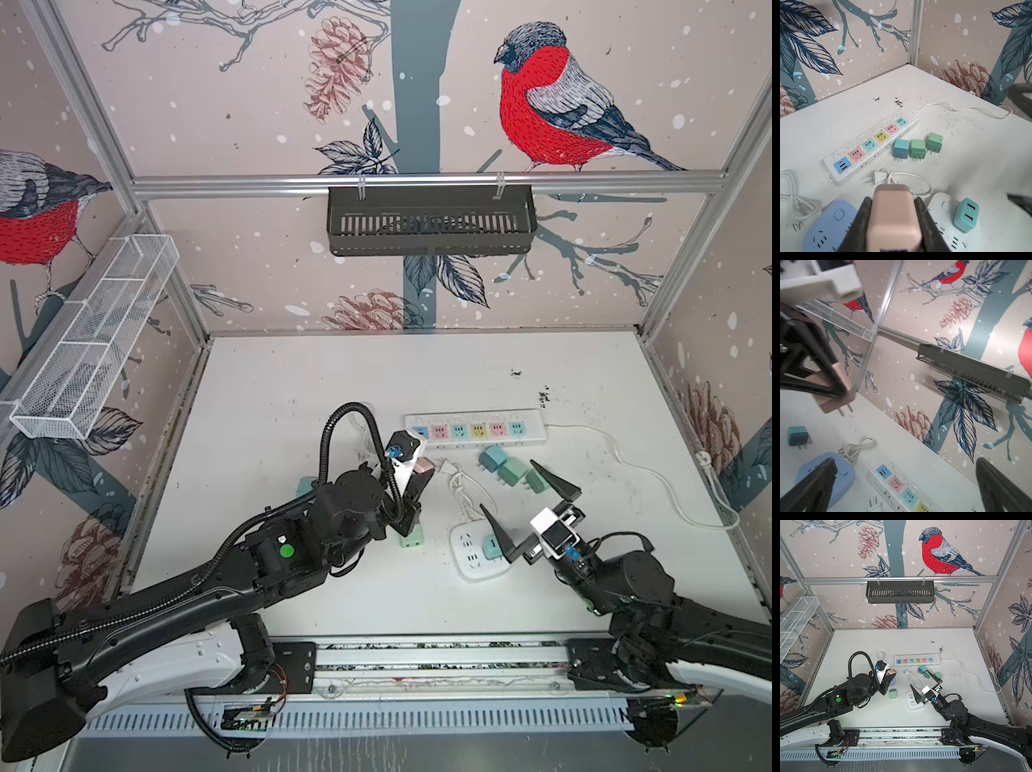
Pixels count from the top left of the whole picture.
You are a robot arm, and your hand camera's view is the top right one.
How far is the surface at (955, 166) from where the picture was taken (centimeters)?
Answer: around 40.1 centimeters
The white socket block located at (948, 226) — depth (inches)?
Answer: around 11.0 inches
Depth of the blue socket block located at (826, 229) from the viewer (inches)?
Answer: around 10.0 inches
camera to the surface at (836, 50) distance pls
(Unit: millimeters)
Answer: around 541 millimeters
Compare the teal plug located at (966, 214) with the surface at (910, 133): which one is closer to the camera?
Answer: the teal plug located at (966, 214)
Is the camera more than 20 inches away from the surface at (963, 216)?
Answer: no
